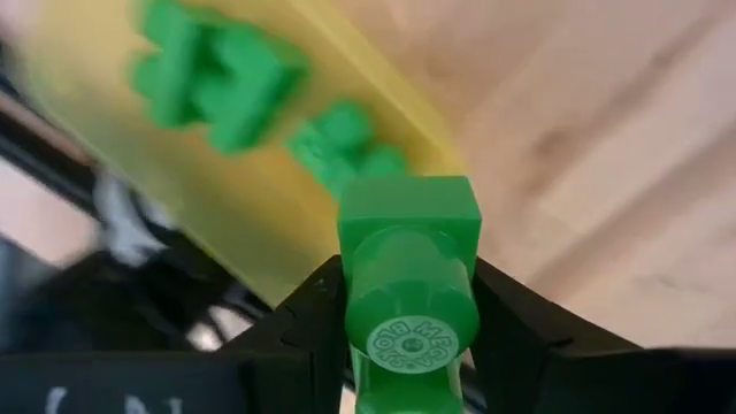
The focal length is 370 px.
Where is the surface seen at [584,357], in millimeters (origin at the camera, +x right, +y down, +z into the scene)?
(29, 20, 50)

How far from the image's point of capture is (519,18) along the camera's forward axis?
6.93 inches

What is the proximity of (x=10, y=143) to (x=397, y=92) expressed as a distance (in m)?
0.278

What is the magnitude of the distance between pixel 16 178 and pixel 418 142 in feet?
1.097

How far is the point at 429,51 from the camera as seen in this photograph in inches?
7.51

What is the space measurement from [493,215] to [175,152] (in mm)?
202

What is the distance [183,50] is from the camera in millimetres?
182

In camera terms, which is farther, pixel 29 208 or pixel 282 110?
pixel 29 208

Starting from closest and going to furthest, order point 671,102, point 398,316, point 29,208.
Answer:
point 398,316
point 671,102
point 29,208

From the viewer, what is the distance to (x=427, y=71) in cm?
19.6

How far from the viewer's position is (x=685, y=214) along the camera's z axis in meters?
0.203

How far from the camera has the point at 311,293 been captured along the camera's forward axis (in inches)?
3.12

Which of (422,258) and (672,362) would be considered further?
(422,258)

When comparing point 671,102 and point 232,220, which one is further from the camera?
point 232,220

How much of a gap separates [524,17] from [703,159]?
11.7 cm

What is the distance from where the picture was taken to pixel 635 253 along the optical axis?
22.0 cm

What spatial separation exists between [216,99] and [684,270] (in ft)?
0.936

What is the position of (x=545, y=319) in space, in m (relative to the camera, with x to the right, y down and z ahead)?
(0.031, 0.019, 0.067)

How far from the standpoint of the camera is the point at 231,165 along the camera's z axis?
0.792 ft

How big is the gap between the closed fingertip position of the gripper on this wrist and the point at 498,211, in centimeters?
13.5

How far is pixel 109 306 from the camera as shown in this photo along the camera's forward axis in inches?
5.97

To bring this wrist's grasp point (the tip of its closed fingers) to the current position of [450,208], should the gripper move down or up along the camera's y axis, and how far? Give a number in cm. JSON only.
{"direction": "up", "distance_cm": 2.0}

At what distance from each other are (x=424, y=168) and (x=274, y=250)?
11.3 cm

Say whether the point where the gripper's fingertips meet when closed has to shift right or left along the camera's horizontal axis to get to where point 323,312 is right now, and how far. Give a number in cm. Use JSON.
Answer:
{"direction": "left", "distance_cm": 1.9}

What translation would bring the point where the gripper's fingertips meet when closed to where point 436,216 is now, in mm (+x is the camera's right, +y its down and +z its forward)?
(5, -18, -26)

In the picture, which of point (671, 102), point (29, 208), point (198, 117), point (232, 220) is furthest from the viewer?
point (29, 208)

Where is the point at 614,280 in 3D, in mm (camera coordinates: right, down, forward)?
(153, 43, 232)
